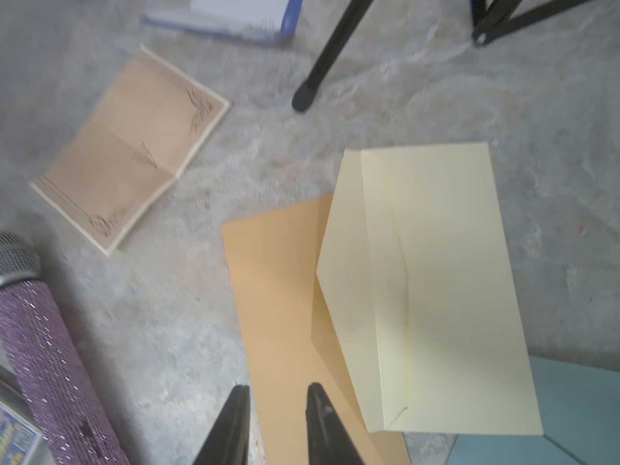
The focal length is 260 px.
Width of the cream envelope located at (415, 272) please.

Approx. 6.1 inches

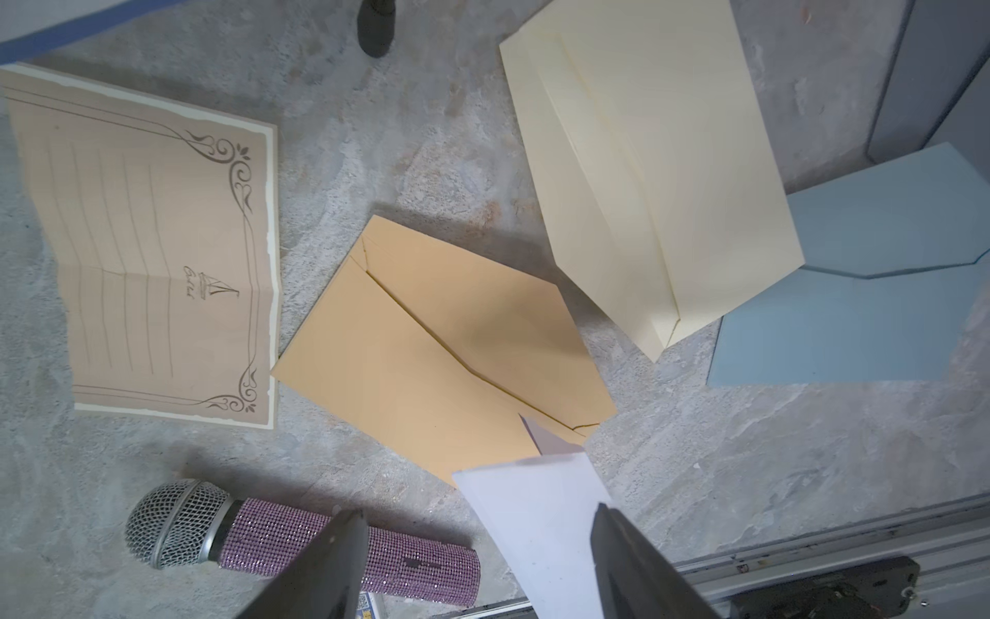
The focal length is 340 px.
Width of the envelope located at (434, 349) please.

Approx. 6.0 inches

